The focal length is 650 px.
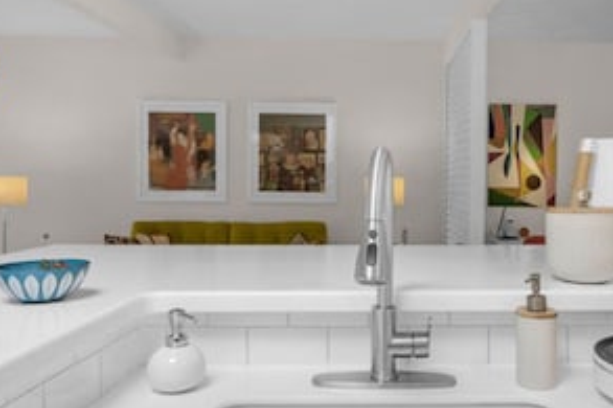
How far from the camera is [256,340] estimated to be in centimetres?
115

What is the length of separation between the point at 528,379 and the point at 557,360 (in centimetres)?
6

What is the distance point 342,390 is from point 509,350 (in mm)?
307

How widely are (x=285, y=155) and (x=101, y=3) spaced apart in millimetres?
1899

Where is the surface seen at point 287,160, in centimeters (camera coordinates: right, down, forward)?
(-14, -38, 561)

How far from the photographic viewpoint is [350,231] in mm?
5598

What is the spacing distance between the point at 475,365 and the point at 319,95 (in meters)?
4.68

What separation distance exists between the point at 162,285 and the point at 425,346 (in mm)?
473

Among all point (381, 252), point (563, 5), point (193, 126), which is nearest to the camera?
point (381, 252)

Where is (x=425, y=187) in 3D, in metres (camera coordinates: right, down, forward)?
(1.03, -0.14, 5.48)

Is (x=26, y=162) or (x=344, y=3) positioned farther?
(x=26, y=162)

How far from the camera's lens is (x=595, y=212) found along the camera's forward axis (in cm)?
108

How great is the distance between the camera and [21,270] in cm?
103

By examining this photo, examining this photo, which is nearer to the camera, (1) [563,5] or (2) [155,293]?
(2) [155,293]

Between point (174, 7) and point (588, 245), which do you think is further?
point (174, 7)

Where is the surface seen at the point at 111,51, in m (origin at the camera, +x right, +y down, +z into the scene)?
(-1.63, -1.31, 5.80)

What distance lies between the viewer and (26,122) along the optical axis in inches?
231

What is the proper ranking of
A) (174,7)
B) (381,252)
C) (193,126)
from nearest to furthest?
(381,252) < (174,7) < (193,126)

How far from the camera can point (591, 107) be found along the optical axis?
16.9ft

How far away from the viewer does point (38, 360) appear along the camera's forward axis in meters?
0.80

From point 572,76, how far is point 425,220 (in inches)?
67.6

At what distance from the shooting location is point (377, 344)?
1.03 m

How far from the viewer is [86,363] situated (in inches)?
38.9
